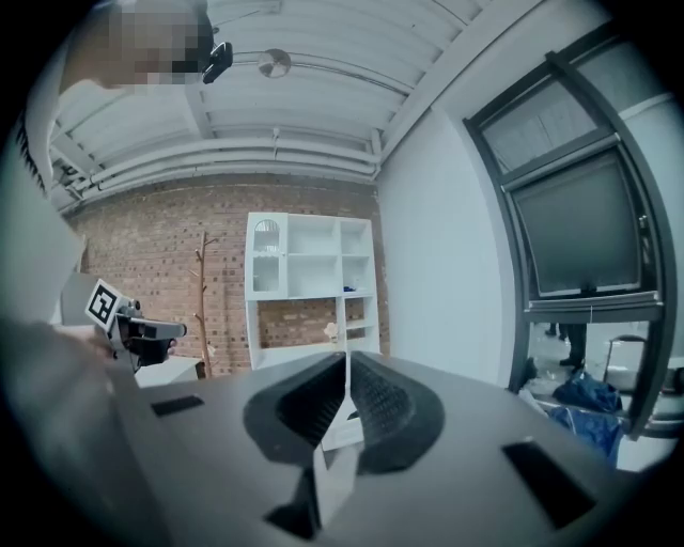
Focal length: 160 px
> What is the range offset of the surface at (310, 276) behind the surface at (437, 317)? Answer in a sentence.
With the surface at (437, 317) set to zero depth, the surface at (310, 276) sits at 331 millimetres.
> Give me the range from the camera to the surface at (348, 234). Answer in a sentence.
The surface at (348, 234) has a depth from the camera of 1578 millimetres.
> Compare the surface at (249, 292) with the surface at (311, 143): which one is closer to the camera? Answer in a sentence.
For the surface at (249, 292) versus the surface at (311, 143), closer to the camera is the surface at (249, 292).
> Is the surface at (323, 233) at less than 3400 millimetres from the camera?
yes
